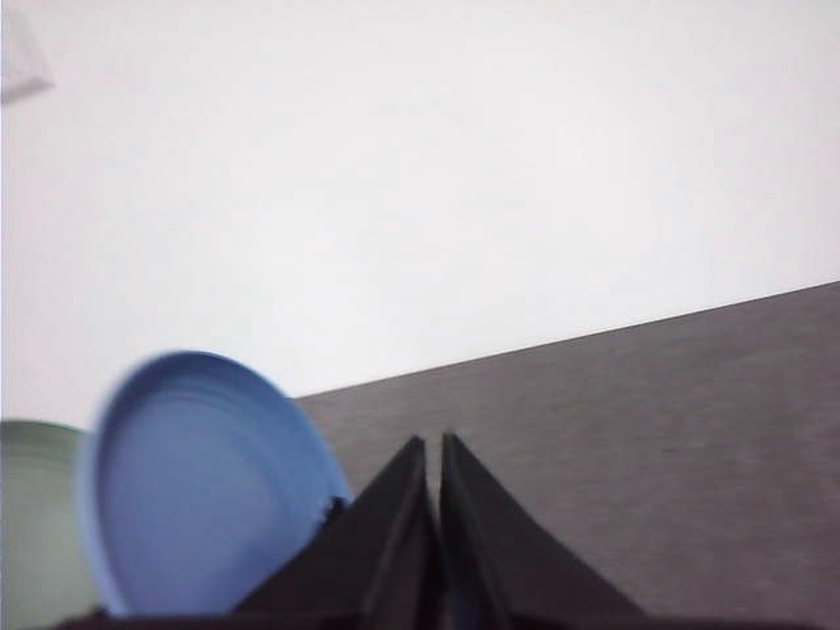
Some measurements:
Question: quick one: does the blue plate at column 208, row 482 move right or left to get to the green plate at column 47, row 587?
a: right
b: left
Answer: b

Question: Hey, if I nudge the gripper 30 cm forward, are the fingertips going to end up past the green plate at column 47, row 587?
a: Yes
b: No
Answer: a

Question: To drag the green plate at column 47, row 587 across to the blue plate at column 208, row 482, does it go up or down in the image?
a: down
b: up
Answer: b

